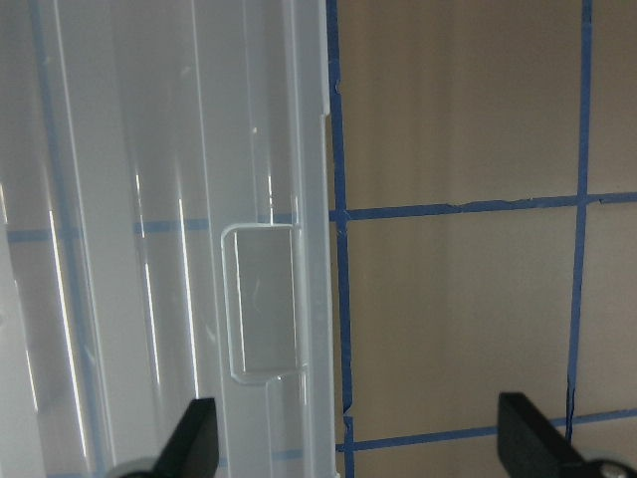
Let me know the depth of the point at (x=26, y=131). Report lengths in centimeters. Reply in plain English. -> From the viewpoint of this photo, the point at (x=26, y=131) is 38.1 cm away.
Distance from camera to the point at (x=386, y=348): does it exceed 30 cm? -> yes
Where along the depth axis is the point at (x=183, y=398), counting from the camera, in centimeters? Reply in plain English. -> Along the camera's viewing axis, the point at (x=183, y=398) is 43.9 cm out.
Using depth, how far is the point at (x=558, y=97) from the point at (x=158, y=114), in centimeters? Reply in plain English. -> As the crow flies, the point at (x=558, y=97) to the point at (x=158, y=114) is 36.3 cm.
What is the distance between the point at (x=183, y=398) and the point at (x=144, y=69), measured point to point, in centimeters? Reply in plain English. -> The estimated distance from the point at (x=144, y=69) to the point at (x=183, y=398) is 30.0 cm.
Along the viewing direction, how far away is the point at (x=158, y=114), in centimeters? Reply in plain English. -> The point at (x=158, y=114) is at a depth of 39.1 cm.
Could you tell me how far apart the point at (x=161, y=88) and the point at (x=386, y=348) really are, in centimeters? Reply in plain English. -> Taking depth into account, the point at (x=161, y=88) and the point at (x=386, y=348) are 31.5 cm apart.
